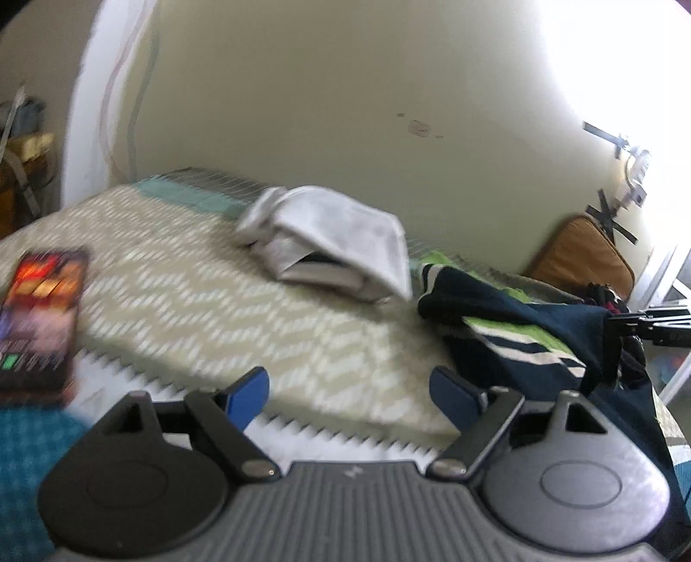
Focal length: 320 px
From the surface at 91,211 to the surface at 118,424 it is 14 inches.
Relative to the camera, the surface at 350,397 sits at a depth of 9 inches.
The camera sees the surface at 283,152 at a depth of 19 inches.
